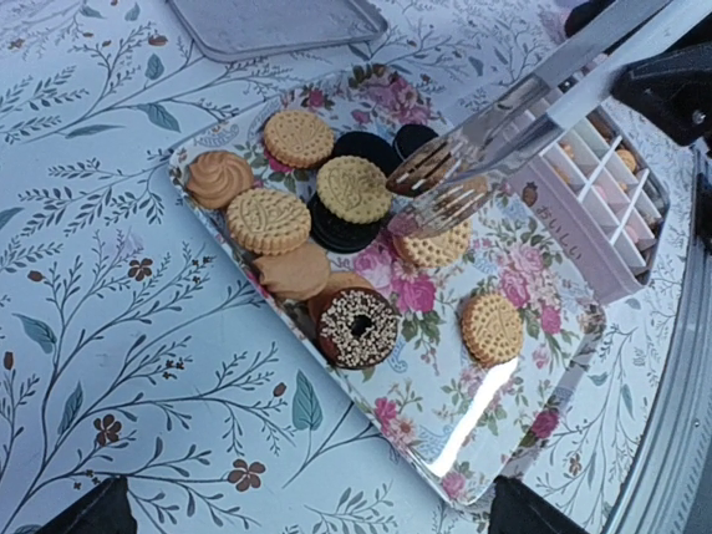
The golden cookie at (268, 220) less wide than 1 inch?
No
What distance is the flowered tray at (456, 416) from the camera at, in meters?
Depth: 0.242 meters.
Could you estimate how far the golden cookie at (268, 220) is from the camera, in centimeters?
It's 22.9 centimeters away.
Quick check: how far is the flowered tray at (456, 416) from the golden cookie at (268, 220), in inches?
~6.3 inches
